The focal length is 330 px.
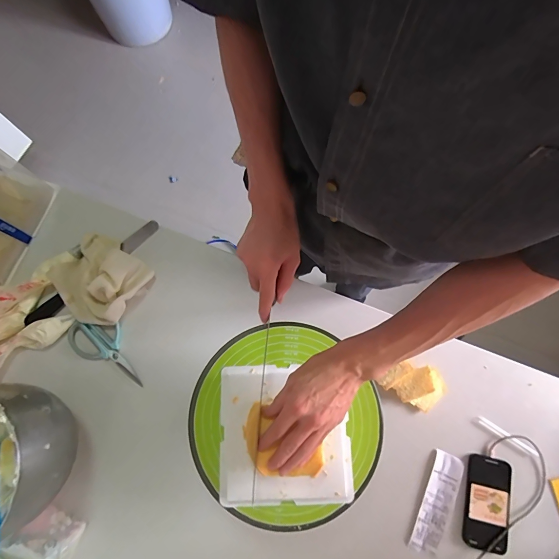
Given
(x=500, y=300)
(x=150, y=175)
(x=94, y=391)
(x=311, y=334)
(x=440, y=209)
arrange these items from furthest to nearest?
(x=150, y=175)
(x=94, y=391)
(x=311, y=334)
(x=500, y=300)
(x=440, y=209)

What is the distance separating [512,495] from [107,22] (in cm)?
238.0

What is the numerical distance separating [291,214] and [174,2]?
2141mm

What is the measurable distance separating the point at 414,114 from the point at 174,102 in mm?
1860

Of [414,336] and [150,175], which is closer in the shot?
[414,336]

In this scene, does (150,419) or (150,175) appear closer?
(150,419)

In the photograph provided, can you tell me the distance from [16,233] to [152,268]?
27.4 cm

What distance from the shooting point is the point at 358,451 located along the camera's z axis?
48.9 cm

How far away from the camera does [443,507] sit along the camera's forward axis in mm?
580

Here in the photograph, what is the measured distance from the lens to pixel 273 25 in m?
0.248

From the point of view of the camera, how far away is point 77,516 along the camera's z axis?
0.576 meters

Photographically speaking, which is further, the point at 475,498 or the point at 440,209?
the point at 475,498

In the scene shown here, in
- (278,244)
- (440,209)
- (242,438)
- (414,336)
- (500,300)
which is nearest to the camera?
(440,209)

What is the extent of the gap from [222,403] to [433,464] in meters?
0.410

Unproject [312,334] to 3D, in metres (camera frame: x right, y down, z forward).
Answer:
(0.053, 0.090, 0.528)

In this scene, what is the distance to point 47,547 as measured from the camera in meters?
0.519

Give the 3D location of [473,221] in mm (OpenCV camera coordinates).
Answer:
(166, -49, 278)

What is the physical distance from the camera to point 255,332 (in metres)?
0.528

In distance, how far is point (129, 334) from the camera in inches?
25.09

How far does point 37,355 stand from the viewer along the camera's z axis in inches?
24.63

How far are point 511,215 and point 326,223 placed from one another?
0.803ft

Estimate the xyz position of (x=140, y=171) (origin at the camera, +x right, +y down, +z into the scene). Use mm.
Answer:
(-664, -517, 1559)

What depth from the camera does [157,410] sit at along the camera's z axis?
25.17 inches
